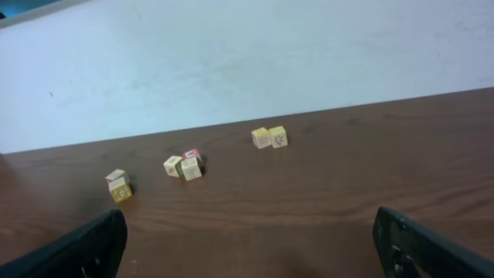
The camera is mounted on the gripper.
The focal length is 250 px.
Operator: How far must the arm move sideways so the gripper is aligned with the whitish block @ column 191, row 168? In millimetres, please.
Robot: 100mm to the left
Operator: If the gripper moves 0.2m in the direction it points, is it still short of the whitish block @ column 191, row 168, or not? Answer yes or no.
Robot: Yes
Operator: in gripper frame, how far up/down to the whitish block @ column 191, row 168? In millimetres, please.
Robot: 168mm down
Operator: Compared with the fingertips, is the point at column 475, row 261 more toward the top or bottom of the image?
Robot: Bottom
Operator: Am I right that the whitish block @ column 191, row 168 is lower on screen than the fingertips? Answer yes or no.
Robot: No
